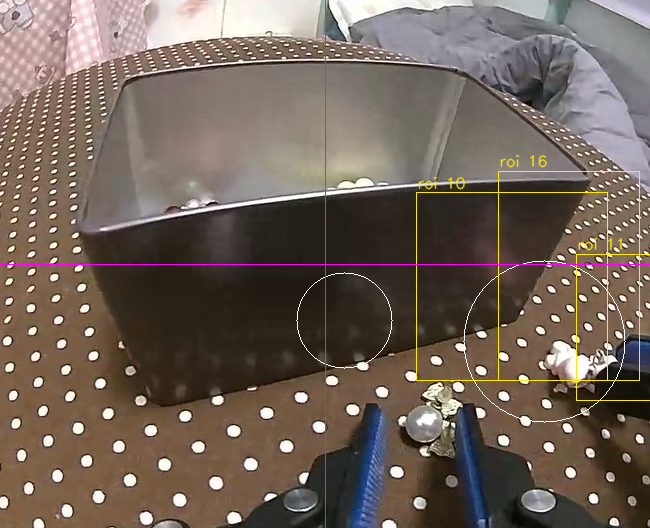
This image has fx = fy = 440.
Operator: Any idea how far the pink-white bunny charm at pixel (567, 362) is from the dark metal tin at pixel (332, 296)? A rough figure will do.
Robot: 4 inches
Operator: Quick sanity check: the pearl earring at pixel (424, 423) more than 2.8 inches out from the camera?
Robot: yes
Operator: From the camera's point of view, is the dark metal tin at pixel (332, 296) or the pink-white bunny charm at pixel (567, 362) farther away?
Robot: the pink-white bunny charm
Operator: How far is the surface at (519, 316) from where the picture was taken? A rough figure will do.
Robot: 6 inches
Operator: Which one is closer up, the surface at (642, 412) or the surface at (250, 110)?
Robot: the surface at (642, 412)
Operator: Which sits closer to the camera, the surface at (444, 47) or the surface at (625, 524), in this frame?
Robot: the surface at (625, 524)
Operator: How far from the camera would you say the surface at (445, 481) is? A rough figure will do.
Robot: 4 inches
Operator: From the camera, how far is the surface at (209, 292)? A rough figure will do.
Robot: 4 inches
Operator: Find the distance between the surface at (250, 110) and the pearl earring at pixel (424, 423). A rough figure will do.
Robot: 5 inches
